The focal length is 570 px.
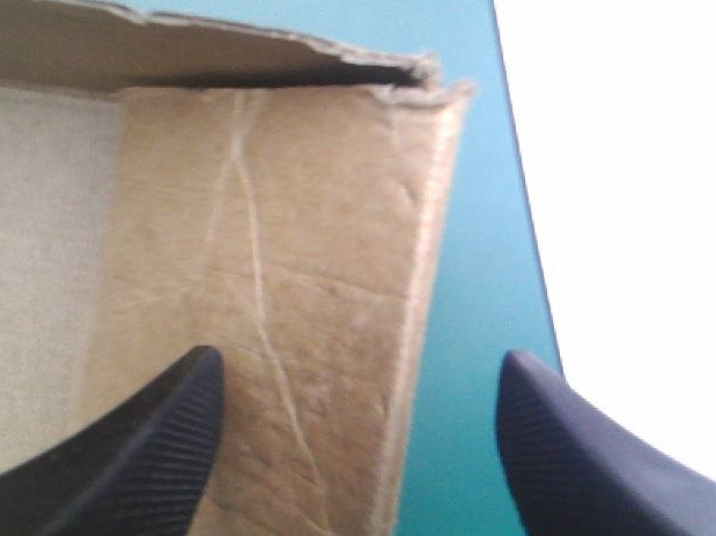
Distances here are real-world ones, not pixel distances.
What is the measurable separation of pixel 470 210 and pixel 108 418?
0.483ft

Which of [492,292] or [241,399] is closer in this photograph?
[241,399]

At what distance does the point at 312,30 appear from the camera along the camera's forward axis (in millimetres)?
193

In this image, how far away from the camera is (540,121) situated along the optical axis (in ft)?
0.70

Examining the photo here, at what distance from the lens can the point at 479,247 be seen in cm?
20.7

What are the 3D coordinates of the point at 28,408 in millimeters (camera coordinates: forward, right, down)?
(191, -108, 46)

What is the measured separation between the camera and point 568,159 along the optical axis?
21.6 centimetres

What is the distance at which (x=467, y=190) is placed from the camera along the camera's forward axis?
0.671 feet

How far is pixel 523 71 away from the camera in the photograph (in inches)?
8.26

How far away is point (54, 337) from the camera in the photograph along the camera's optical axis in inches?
7.43

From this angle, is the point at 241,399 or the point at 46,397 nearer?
the point at 241,399

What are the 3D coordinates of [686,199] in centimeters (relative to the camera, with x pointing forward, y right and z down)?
(22.3, 12.7, -2.7)

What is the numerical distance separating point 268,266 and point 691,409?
19.2 centimetres

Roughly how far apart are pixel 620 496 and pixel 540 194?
15.8 cm

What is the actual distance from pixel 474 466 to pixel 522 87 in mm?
141

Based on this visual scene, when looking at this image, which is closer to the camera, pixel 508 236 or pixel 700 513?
pixel 700 513

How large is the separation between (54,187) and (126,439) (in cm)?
12.9

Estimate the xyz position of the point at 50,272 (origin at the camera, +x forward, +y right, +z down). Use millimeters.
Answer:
(186, -99, 1)

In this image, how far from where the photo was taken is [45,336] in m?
0.19

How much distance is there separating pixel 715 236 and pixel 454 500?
0.471ft

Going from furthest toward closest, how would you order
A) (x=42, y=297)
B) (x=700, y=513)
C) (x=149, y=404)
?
(x=42, y=297) > (x=149, y=404) > (x=700, y=513)

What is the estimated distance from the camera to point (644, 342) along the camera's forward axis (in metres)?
0.23

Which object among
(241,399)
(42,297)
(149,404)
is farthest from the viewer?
(42,297)
